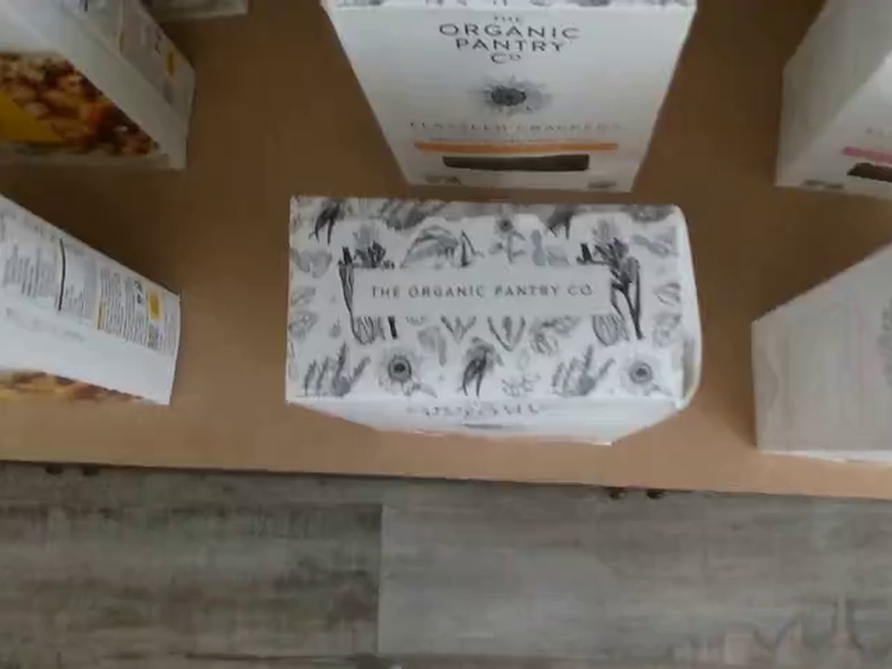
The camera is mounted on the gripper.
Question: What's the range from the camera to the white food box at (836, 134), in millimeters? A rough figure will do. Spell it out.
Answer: Three hundred sixty millimetres.

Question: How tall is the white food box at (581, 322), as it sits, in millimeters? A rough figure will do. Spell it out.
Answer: One hundred ninety-three millimetres.

